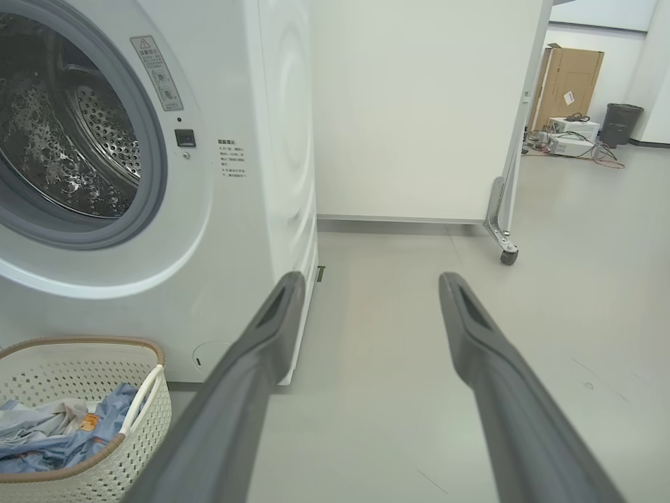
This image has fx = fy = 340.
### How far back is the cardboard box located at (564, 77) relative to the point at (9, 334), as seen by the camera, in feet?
6.5 feet.

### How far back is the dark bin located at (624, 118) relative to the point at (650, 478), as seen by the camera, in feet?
6.5 feet.

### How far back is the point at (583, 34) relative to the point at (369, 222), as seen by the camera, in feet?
3.9 feet.

